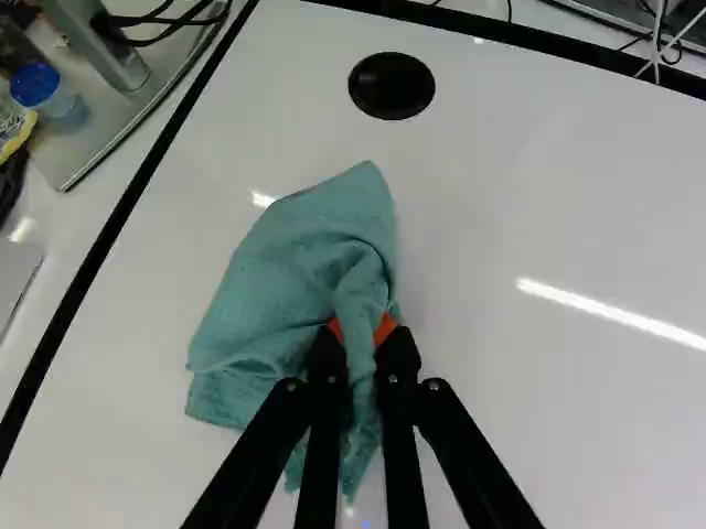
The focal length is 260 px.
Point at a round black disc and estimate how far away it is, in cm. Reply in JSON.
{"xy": [392, 87], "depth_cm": 26.9}
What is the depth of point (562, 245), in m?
0.23
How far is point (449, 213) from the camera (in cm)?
23.5
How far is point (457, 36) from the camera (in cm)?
28.7
